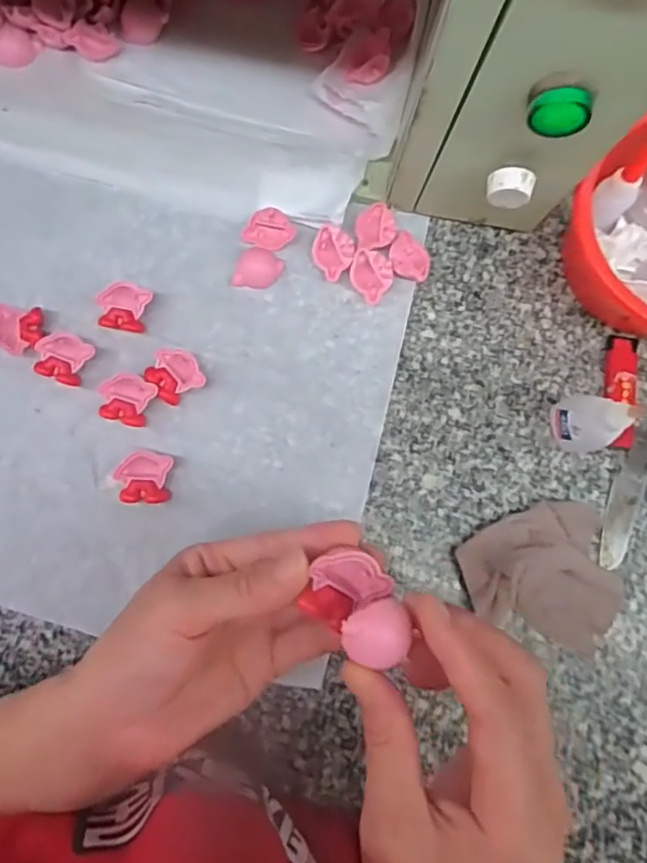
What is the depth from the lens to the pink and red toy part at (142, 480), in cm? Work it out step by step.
Opposite edges: (111, 476), (167, 476)
Actual span across the line of sight ≈ 3.7 cm
Span in pixels = 167 - 111 = 56 px
Focal length ≈ 570 px
Distance from the camera = focal length · actual span / span in pixels = 570 · 3.7 / 56 = 37.7 cm
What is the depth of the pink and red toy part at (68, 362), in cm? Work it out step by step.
Opposite edges: (35, 344), (83, 366)
Actual span across the line of sight ≈ 3.6 cm
Span in pixels = √((83 - 35)² + (366 - 344)²) = 53 px
Distance from the camera = focal length · actual span / span in pixels = 570 · 3.6 / 53 = 38.7 cm
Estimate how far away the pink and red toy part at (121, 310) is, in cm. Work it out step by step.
Opposite edges: (95, 300), (152, 300)
Actual span across the line of sight ≈ 3.9 cm
Span in pixels = 152 - 95 = 57 px
Distance from the camera = focal length · actual span / span in pixels = 570 · 3.9 / 57 = 39.0 cm
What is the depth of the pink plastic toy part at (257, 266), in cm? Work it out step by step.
Opposite edges: (233, 269), (283, 269)
Actual span across the line of sight ≈ 3.5 cm
Span in pixels = 283 - 233 = 50 px
Distance from the camera = focal length · actual span / span in pixels = 570 · 3.5 / 50 = 39.9 cm
